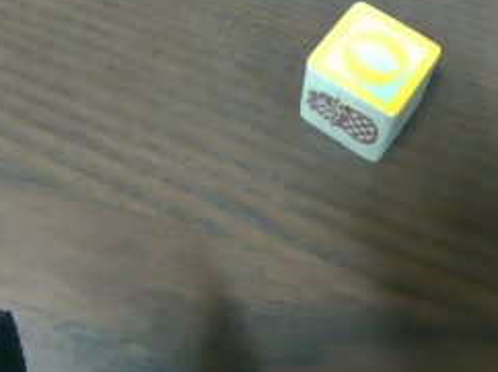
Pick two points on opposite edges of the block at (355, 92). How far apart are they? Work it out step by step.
True span ≈ 4.0 cm
Opposite edges: (327, 134), (402, 23)
Span in pixels = √((402 - 327)² + (134 - 23)²) = 134 px
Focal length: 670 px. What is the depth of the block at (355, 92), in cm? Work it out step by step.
Distance from the camera = focal length · true span / span in pixels = 670 · 4.0 / 134 = 20.0 cm
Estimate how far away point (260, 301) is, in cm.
18.4
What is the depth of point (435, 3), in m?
0.245
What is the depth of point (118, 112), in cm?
20.9
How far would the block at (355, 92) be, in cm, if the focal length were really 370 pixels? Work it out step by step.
Distance from the camera = focal length · true span / span in pixels = 370 · 4.0 / 134 = 11.0 cm
